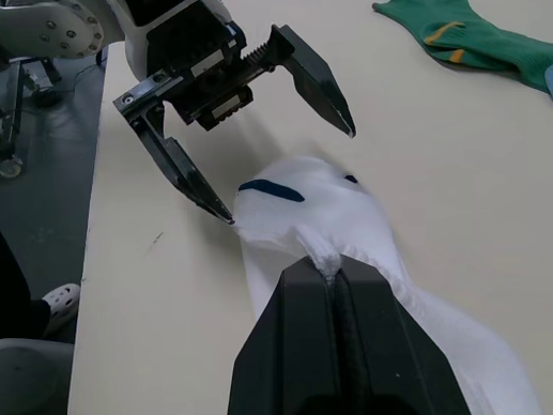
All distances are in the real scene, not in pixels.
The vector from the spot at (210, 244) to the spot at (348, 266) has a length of 17 cm.
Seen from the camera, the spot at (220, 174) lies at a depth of 29 cm.
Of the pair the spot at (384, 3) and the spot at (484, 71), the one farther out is the spot at (384, 3).
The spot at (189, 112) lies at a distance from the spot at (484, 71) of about 26 cm.
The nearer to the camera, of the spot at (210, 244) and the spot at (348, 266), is the spot at (348, 266).
